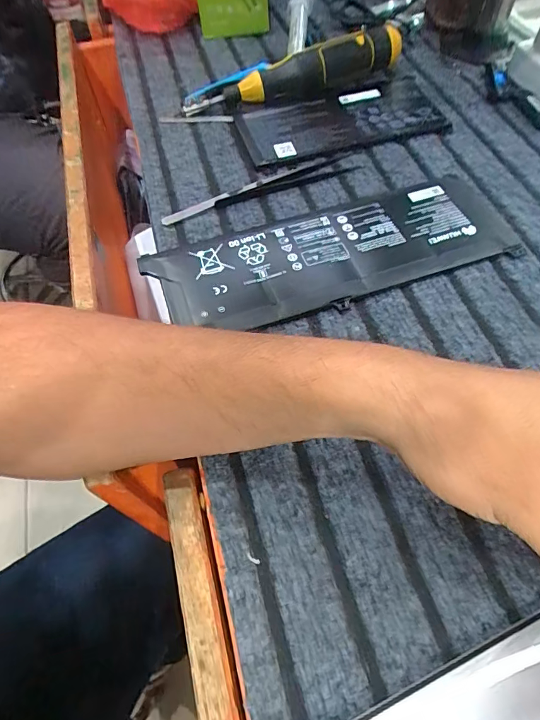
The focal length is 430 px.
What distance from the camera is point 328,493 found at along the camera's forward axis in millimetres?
228

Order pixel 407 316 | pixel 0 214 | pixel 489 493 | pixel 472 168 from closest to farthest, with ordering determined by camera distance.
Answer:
pixel 489 493
pixel 407 316
pixel 472 168
pixel 0 214

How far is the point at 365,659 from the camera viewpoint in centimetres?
19.2

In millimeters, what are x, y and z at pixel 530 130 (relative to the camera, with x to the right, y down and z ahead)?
(238, -210, 389)

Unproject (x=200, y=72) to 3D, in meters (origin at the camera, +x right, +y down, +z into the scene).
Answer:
(-0.082, -0.339, 0.503)

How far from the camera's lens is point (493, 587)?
20.5cm

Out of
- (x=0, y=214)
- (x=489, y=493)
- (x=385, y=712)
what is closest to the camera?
(x=489, y=493)

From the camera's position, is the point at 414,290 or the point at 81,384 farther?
the point at 414,290

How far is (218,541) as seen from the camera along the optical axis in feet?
0.723

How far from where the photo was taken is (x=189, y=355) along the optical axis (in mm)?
191

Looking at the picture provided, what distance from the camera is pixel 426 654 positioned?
193mm

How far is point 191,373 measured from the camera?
0.188m

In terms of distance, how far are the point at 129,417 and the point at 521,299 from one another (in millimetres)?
266

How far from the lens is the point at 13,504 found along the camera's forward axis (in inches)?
38.82

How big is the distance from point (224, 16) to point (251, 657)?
22.76 inches

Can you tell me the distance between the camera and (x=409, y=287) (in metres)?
0.298

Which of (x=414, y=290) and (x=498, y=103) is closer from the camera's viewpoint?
(x=414, y=290)

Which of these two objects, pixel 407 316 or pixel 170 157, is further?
pixel 170 157

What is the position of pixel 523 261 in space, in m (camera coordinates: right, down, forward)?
(0.184, -0.071, 0.309)

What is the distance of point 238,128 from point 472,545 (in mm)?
384

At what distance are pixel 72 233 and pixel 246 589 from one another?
0.289 meters

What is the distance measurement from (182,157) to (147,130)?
0.058m

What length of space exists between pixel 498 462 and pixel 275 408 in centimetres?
8.6
